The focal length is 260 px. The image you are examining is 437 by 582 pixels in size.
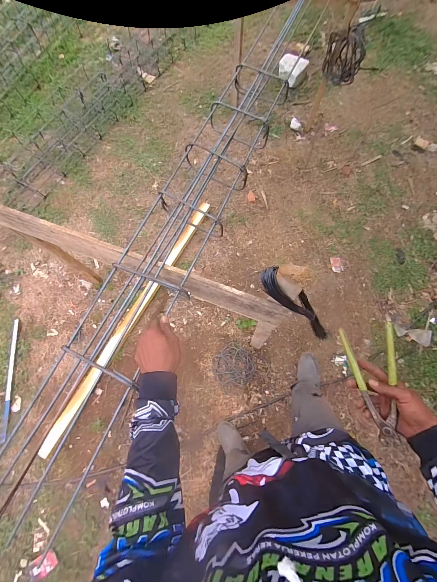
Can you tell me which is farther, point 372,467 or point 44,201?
point 44,201

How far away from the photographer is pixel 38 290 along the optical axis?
4.952 feet

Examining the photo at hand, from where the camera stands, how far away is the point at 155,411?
38.5 centimetres

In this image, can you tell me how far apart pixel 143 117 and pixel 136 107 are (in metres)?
0.099

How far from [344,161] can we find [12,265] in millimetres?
2242

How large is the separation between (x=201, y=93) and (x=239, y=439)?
7.556ft

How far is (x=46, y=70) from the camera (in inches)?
74.60

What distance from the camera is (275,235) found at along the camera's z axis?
1572 millimetres

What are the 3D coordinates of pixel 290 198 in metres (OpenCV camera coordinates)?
(0.470, -0.604, 1.676)

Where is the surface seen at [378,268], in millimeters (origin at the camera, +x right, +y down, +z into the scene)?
(943, -135, 1511)

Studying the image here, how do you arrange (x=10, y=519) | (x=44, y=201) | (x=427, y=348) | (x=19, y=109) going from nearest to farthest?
(x=10, y=519), (x=427, y=348), (x=44, y=201), (x=19, y=109)

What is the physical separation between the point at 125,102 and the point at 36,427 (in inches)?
83.24

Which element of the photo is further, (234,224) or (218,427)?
(234,224)

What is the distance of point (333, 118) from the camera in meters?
1.833

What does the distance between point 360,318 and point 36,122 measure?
8.058 feet

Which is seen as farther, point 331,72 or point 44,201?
point 44,201

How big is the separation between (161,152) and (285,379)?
1669mm

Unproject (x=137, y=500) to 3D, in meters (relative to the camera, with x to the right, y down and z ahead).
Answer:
(-0.104, 0.270, 0.330)

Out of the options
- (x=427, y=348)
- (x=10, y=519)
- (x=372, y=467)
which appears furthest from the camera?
(x=427, y=348)

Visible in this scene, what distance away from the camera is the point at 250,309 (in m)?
0.653

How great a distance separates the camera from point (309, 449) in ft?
1.636

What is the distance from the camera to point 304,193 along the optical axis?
1697 mm

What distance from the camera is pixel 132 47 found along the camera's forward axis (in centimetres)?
190.8
